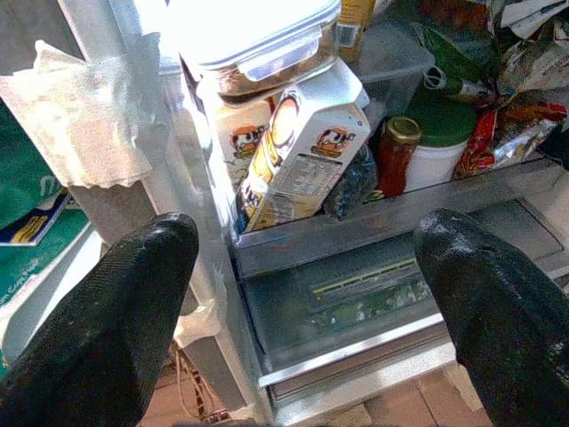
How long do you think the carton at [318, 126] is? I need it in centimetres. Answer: Around 17.7 cm
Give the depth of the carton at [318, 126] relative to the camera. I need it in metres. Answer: Around 0.318 m
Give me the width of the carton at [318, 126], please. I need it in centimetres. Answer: Around 9.0 cm
